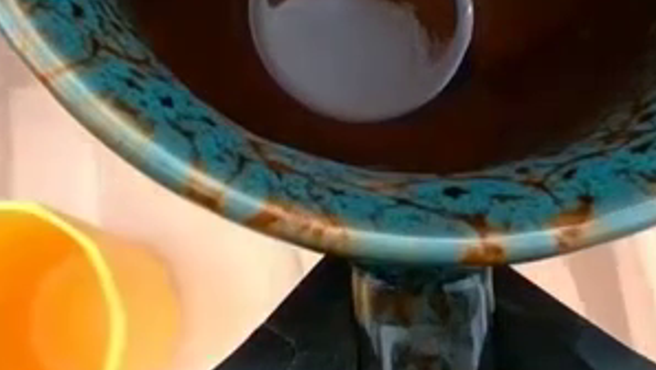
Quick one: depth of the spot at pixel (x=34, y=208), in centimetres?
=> 24.3 centimetres
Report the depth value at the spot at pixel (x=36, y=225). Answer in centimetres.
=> 26.7 centimetres
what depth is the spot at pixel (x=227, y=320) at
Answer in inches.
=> 12.7 inches
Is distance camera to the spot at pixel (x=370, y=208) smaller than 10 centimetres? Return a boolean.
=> true
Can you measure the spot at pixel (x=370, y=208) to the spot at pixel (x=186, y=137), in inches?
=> 0.7 inches
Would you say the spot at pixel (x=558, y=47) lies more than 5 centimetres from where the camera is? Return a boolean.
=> true
